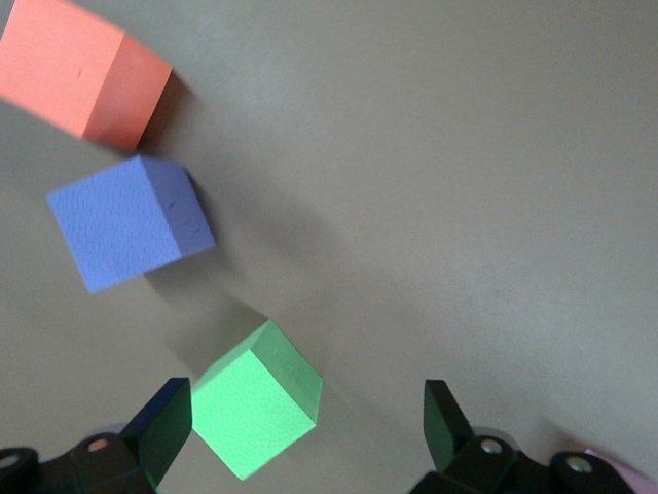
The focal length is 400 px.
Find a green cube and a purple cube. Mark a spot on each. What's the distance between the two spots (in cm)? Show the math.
Green cube: at (257, 399), depth ~ 23.2 cm
Purple cube: at (131, 220), depth ~ 22.2 cm
Offset across the image ~ 12.5 cm
Depth offset = 23.2 - 22.2 = 1.0 cm
Distance = sqrt(offset across the image**2 + depth offset**2) = sqrt(12.5**2 + 1.0**2) = 12.5 cm
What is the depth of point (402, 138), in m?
0.269
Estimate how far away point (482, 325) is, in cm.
28.4
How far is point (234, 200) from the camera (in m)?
0.279
